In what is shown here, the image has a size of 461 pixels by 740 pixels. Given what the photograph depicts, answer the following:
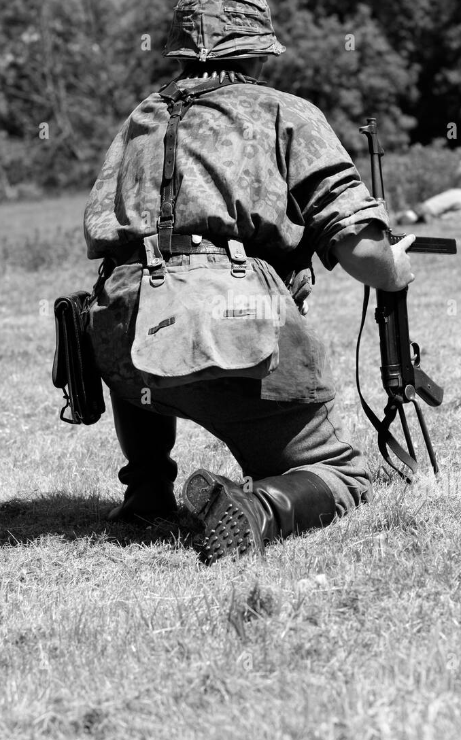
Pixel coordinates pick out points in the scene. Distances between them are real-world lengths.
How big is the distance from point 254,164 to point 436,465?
1.66 meters

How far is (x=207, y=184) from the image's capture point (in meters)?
3.94

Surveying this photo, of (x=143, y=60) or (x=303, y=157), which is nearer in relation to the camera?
(x=303, y=157)

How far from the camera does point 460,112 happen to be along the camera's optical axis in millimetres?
49797

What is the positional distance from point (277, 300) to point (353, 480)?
3.00 feet

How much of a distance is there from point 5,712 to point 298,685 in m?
0.78

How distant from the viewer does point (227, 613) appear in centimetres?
344

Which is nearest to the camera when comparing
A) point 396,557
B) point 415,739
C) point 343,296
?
point 415,739

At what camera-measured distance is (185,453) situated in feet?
19.5

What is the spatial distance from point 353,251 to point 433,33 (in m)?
48.5

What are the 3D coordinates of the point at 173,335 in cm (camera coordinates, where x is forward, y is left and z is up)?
(379, 19, 12)

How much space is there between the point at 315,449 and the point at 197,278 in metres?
0.90

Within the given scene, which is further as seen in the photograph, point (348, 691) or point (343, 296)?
point (343, 296)

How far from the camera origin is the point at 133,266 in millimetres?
4037

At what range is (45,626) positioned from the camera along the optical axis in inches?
141

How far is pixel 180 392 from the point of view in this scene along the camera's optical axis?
13.1ft

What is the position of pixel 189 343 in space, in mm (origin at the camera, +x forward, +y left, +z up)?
(3752, 138, 90)

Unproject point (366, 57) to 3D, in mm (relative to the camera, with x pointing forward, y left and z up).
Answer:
(45340, -5565, 12756)

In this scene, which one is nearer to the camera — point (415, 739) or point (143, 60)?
point (415, 739)

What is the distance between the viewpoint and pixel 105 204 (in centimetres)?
425

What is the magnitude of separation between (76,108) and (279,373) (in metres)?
51.8

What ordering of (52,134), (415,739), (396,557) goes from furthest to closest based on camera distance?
(52,134), (396,557), (415,739)

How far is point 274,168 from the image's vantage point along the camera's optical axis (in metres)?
3.97
